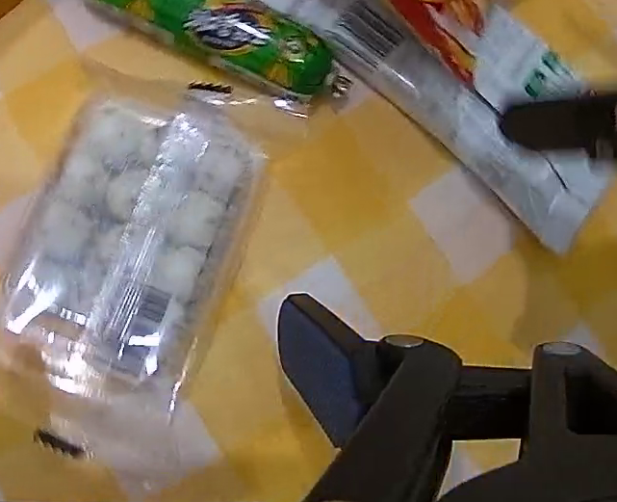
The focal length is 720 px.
The distance between the camera and the spot at x=121, y=242 comes out to 0.189m.
The distance of the spot at x=569, y=231 from the spot at x=121, y=242 is about 0.136m.
Of the pair the spot at x=69, y=304 and the spot at x=569, y=231, the one farther out is the spot at x=569, y=231.
Between the spot at x=348, y=312 and the spot at x=391, y=366, the object deeper in the scene is the spot at x=348, y=312.
The distance from the camera to the spot at x=21, y=273 is 0.183m.
